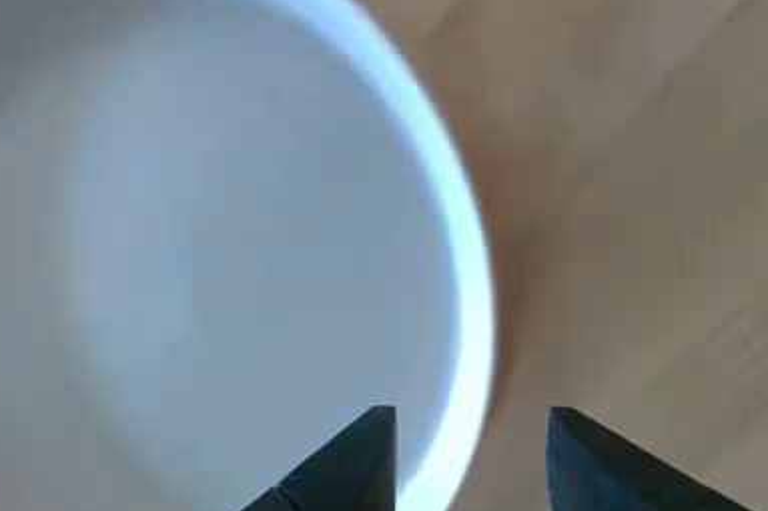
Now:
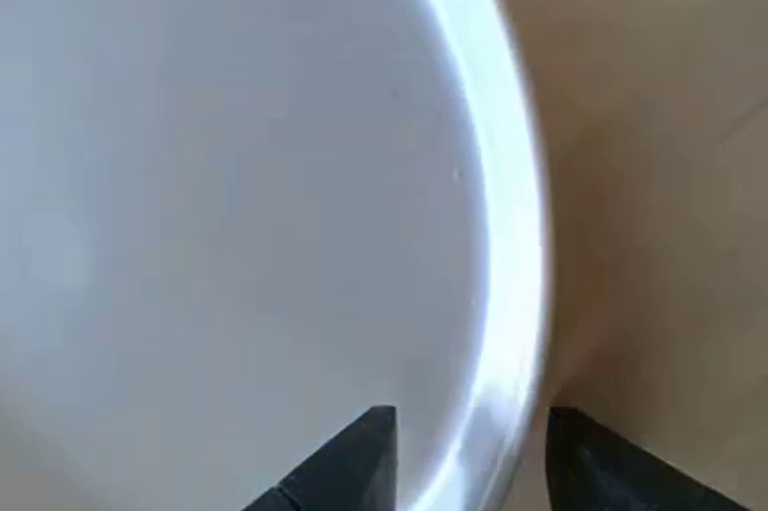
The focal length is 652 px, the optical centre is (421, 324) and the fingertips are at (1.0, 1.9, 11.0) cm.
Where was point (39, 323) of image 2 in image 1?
[152, 362]
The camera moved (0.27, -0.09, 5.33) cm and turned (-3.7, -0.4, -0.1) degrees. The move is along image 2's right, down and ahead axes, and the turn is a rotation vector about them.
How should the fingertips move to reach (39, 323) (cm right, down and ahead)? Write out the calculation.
In image 1: (152, 362)
Lens distortion: small
Corrected for the turn = (152, 362) rotated by (3.7, 0.4, 0.1) degrees = (158, 319)
Disparity in x = 158 - 39 = 119 px
Pixels from centre = 158 - 421 = -263 px
Depth = (focal length · move right - pixels from centre · move ahead) / disparity = (652 · 0.27 - (-263) · 5.33) / 119 = (176.04 - (-1401.79)) / 119 = 1577.83 / 119 = 13.3 cm
Right of the camera = (x - centre x) · depth / focal length = (39 - 421) · 13.3 / 652 = -7.8 cm
Down from the camera = (y - centre y) · depth / focal length = (323 - 324) · 13.3 / 652 = 0.0 cm
Offset = (right, down, depth) - fingertips = (-7.8, 0.0, 13.3) - (1.0, 1.9, 11.0) = (-8.8, -1.9, 2.3) cm
Is that point where the fingertips would close? no
